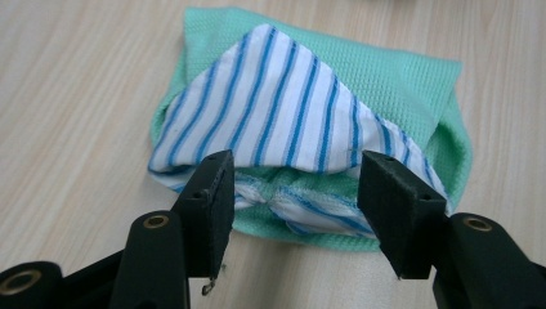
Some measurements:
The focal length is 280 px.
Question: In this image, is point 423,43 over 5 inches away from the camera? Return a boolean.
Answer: True

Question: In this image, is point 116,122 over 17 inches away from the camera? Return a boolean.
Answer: False

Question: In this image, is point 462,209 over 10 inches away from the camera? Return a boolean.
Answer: False

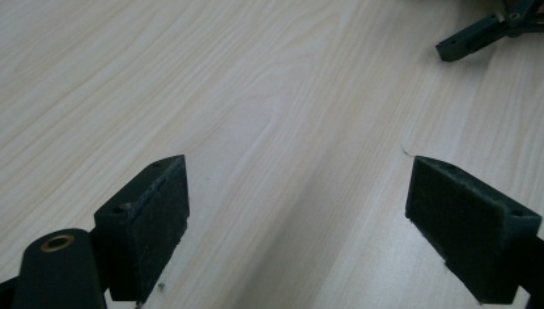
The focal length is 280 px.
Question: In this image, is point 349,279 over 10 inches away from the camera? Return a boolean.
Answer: False

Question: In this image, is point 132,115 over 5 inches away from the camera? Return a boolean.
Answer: True

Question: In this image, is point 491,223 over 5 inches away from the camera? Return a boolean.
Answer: False

